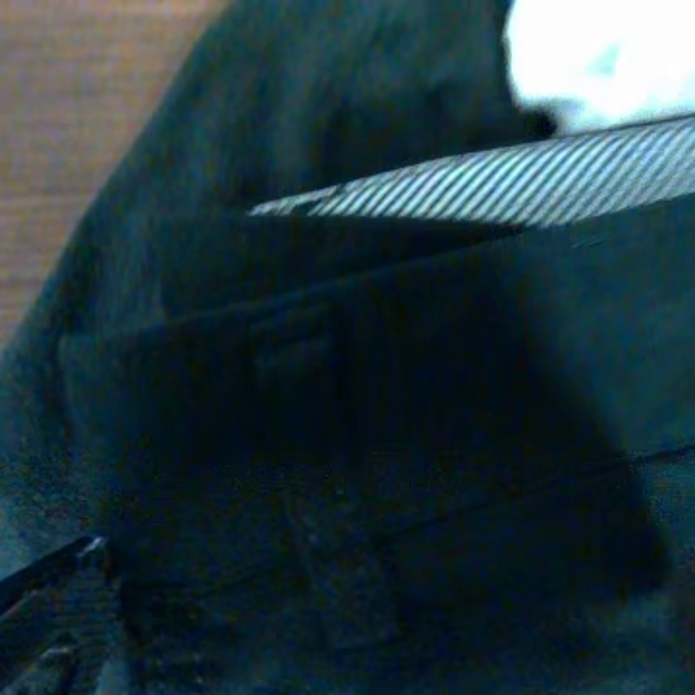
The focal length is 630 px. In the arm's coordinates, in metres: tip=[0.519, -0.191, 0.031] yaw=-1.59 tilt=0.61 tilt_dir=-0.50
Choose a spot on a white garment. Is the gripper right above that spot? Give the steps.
White garment: pixel (620, 60)
Where the gripper would land: (358, 546)
Error right in the picture ≈ 0.056 m
Error up in the picture ≈ 0.100 m
Picture right, in the arm's axes = (cos(yaw), sin(yaw)) = (cos(-1.59), sin(-1.59)) = (-0.019, -1.000)
Picture up, in the arm's axes = (-sin(yaw), cos(yaw)) = (1.000, -0.019)
Move = error right × picture right + error up × picture up = 0.056 × (-0.019, -1.000) + 0.100 × (1.000, -0.019) = (0.099, -0.058) m
Goal = tip + move = (0.519, -0.191) + (0.099, -0.058) = (0.618, -0.249) m
Length of the move = √(0.099² + (-0.058)²) = 0.115 m
Lined up (within 0.02 m)? 0.115 ≥ 0.02, so no
